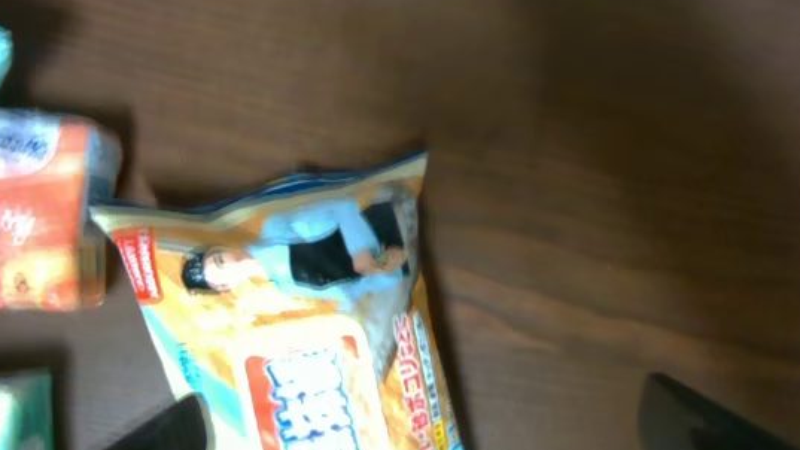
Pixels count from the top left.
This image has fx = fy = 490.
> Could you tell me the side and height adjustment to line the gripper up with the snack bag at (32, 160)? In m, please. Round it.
left: 0.15, up: 0.03
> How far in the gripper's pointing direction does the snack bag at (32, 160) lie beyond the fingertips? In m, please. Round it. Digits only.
0.11
